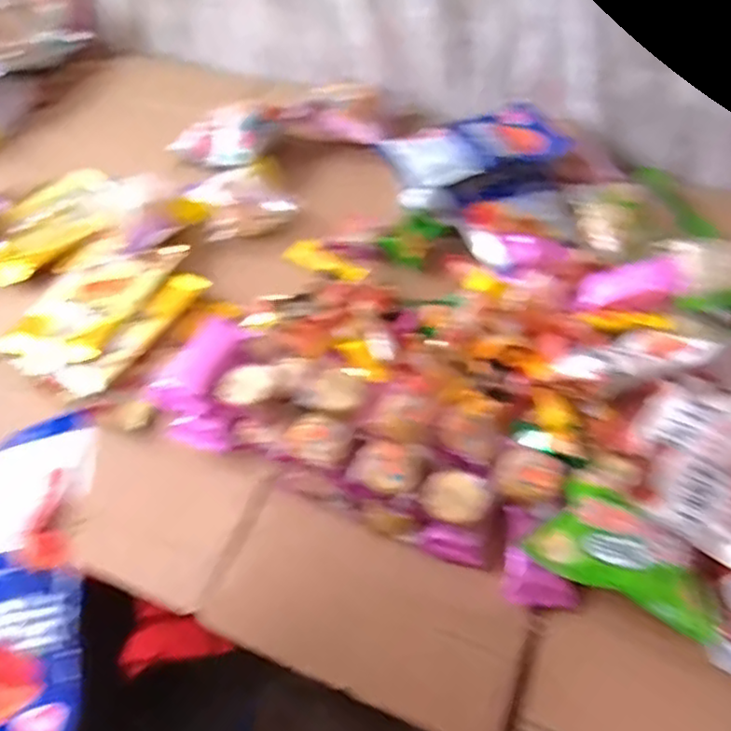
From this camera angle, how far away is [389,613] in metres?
0.487

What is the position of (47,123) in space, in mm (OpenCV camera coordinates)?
(-389, -296, 832)

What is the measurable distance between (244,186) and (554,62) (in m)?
0.359

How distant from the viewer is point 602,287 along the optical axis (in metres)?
0.629

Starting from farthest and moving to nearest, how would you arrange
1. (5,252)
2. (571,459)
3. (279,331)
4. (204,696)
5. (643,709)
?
(204,696) > (5,252) > (279,331) > (571,459) > (643,709)

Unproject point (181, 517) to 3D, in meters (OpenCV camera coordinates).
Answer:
(-0.150, 0.124, 0.554)

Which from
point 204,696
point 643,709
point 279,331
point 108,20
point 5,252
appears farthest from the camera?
point 108,20

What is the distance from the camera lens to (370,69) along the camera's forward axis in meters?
0.829

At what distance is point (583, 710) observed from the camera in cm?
46.5

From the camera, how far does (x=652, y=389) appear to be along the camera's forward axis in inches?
21.29

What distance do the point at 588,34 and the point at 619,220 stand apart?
0.196 metres

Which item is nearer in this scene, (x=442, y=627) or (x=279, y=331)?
(x=442, y=627)

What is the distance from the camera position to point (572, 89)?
0.749 metres

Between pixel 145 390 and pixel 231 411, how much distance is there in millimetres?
82

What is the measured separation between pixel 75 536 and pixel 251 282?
28.4cm

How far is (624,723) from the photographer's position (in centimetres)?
45.2

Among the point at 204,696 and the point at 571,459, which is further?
the point at 204,696

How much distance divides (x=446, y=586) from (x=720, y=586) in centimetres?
18.7

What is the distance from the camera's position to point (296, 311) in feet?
2.039

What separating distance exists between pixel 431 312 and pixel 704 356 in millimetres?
227

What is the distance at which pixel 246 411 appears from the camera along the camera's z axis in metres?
0.537

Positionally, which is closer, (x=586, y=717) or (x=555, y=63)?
(x=586, y=717)

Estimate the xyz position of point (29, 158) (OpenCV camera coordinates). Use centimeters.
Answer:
(-38.9, -23.9, 78.9)
